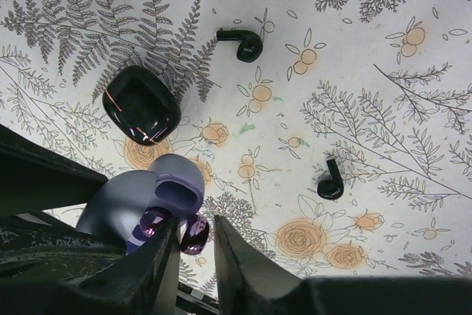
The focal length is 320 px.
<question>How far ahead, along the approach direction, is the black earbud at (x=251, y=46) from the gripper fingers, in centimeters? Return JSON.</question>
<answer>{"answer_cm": 11.0}</answer>
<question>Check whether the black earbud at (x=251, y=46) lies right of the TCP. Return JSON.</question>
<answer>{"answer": true}</answer>
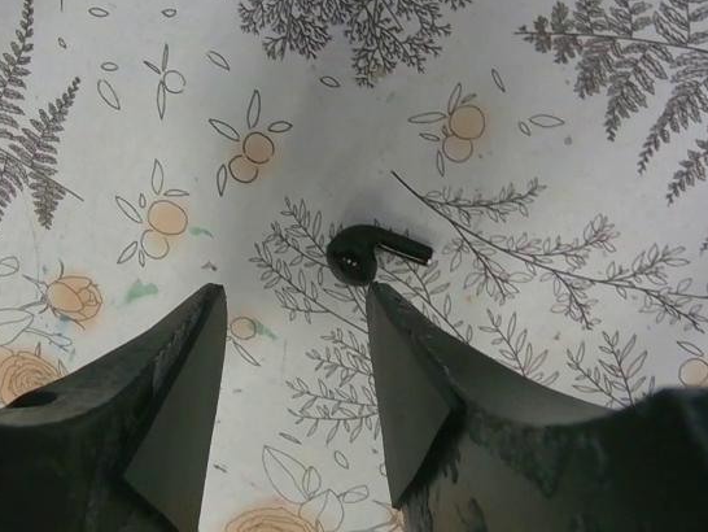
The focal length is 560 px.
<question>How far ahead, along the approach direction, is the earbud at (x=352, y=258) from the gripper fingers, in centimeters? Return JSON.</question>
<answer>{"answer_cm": 1.6}</answer>
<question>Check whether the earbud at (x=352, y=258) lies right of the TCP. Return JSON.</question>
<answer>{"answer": true}</answer>
